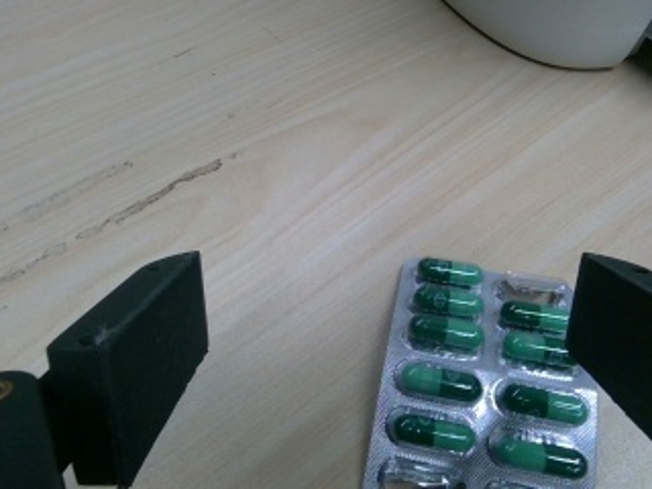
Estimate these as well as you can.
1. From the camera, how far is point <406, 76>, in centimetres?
21.1 centimetres
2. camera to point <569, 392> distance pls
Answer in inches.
4.8 inches
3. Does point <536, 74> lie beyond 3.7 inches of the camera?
yes
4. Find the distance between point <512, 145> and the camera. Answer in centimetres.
18.5 centimetres
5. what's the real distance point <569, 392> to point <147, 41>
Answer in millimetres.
251 millimetres
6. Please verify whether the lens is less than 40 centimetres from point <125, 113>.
yes
